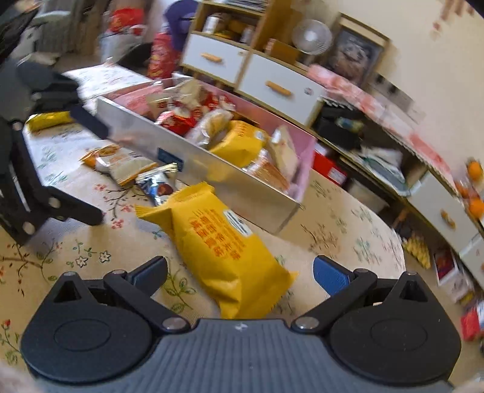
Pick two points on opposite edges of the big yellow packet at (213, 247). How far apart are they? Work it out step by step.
Real size: about 4.9 cm
Opposite edges: (190, 271), (241, 221)
Size in the image = sqrt((241 - 190)^2 + (271 - 221)^2) = 71 px
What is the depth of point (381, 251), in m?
0.26
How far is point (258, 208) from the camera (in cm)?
20.3
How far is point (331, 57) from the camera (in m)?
0.89
